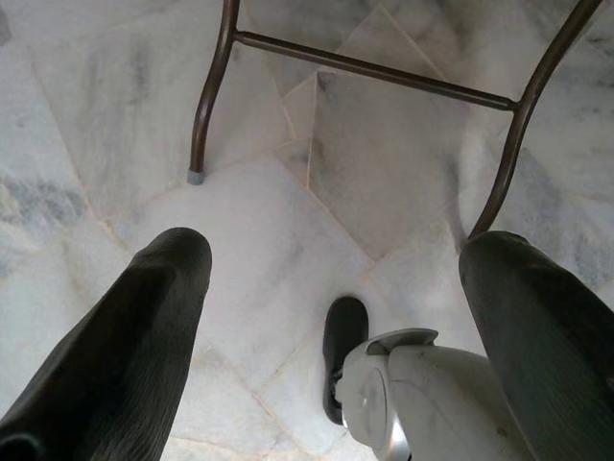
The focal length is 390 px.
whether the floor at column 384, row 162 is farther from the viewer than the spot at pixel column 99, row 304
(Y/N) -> Y
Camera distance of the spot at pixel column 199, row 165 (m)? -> 0.603 m
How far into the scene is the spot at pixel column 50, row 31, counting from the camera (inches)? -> 26.0 in
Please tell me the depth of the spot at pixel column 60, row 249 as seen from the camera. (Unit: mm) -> 626 mm
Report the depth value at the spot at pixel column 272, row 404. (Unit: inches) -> 23.8 in
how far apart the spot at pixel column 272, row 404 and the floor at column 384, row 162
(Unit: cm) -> 42.4 cm
